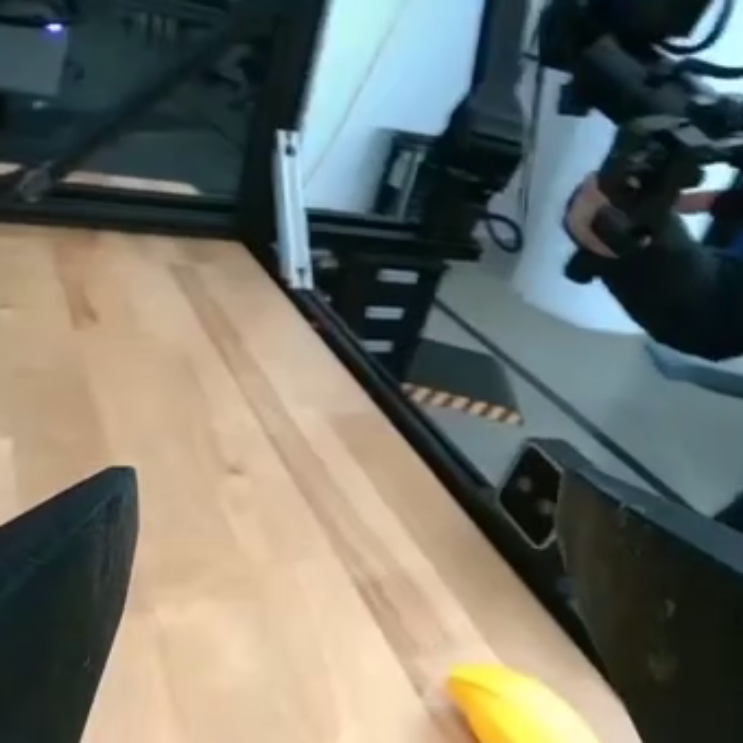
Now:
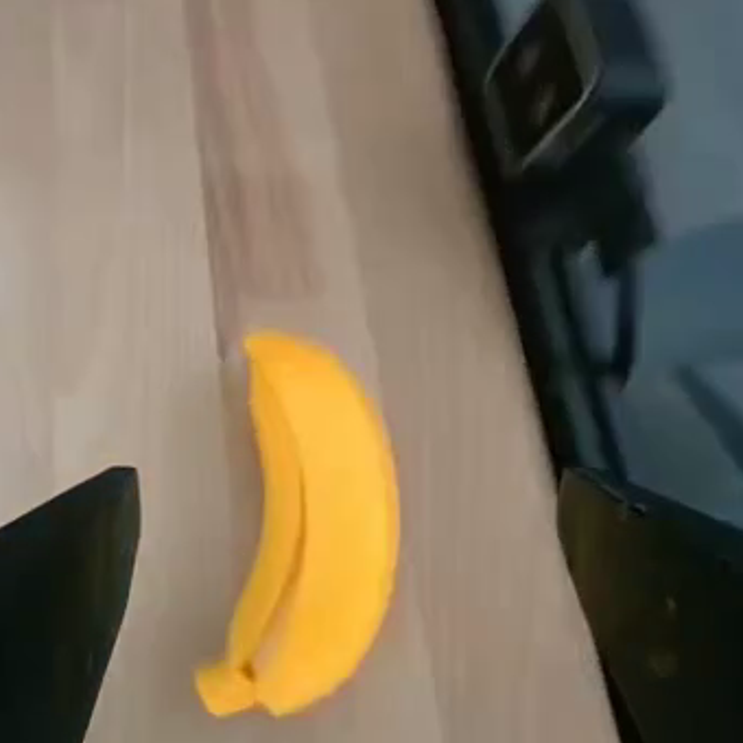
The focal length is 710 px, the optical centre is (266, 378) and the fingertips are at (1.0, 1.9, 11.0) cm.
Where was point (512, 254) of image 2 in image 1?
[556, 605]
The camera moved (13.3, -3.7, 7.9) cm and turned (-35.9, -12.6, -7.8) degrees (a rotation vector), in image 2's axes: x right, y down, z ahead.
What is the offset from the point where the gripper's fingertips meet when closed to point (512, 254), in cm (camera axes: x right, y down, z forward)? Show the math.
Same point in image 1: (556, 605)
Lens distortion: small
Corrected for the turn = (556, 605) rotated by (35.9, 12.6, 7.8) degrees = (750, 199)
Shift in x = 750 - 512 = 238 px
Pixels from centre = 750 - 266 = 484 px
Depth = (focal length * move right - pixels from centre * move ahead) / shift = (710 * 13.3 - 484 * 7.9) / 238 = (9443 - 3823.6) / 238 = 5619.4 / 238 = 23.6 cm
Right of the camera = (x - centre x) * depth / focal length = (512 - 266) * 23.6 / 710 = 8.2 cm
Down from the camera = (y - centre y) * depth / focal length = (254 - 378) * 23.6 / 710 = -4.1 cm
Offset = (right, down, depth) - fingertips = (8.2, -4.1, 23.6) - (1.0, 1.9, 11.0) = (7.2, -6.0, 12.6) cm
Between the fingers? no
